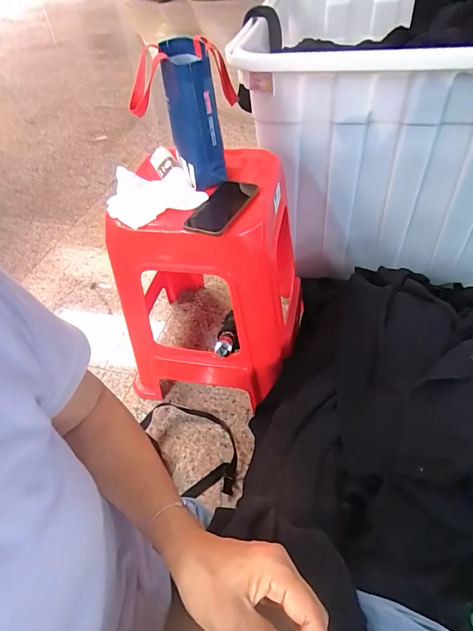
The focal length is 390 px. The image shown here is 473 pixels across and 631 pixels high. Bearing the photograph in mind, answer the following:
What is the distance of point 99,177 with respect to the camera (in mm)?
1697

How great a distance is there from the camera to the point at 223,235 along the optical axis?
2.144 feet

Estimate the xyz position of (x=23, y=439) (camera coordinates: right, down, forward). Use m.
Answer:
(-0.133, 0.077, 0.243)

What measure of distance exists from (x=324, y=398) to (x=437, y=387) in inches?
7.70

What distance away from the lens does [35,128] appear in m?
2.03

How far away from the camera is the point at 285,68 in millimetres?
760

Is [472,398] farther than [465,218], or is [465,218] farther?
[465,218]

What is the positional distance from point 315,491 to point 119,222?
576mm

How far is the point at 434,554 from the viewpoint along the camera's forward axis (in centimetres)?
62.1

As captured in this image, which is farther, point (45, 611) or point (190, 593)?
point (190, 593)

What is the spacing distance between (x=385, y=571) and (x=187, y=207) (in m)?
0.69

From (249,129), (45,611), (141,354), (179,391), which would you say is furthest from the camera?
(249,129)

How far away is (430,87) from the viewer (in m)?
0.70

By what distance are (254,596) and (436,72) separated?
811 millimetres

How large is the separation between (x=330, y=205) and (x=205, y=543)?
93.2 centimetres

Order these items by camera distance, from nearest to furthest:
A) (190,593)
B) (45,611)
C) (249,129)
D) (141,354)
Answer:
1. (45,611)
2. (190,593)
3. (141,354)
4. (249,129)

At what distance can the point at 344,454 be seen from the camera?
671 millimetres

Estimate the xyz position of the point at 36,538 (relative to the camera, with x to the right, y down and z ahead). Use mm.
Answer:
(-124, 139, 241)

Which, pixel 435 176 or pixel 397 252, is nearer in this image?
pixel 435 176

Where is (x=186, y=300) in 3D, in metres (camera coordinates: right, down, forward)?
(-0.155, -0.048, 1.207)

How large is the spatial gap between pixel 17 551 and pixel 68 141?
2.10 m

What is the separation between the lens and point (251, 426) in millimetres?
916

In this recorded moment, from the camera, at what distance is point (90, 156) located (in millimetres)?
1834
